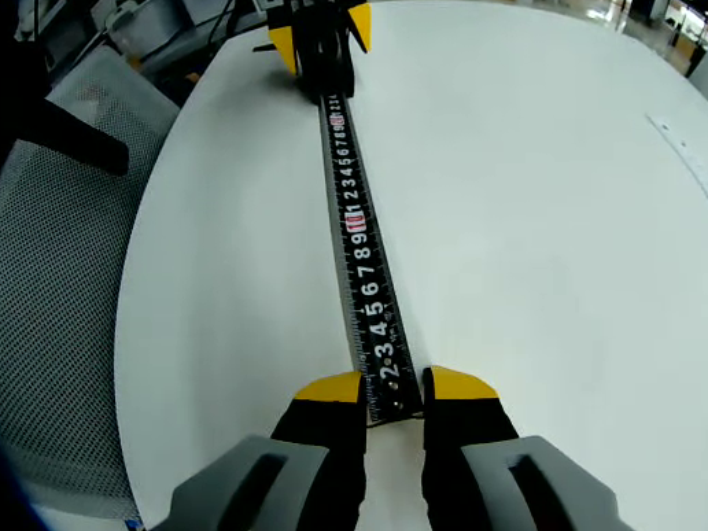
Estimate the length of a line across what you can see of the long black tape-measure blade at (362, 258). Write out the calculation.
Real size ≈ 2.5 cm
Opposite edges: (337, 265), (384, 253)
Apparent size = sqrt((384 - 337)^2 + (265 - 253)^2) = 49 px
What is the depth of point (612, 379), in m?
0.12
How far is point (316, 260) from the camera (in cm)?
15.9
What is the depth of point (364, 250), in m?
0.15
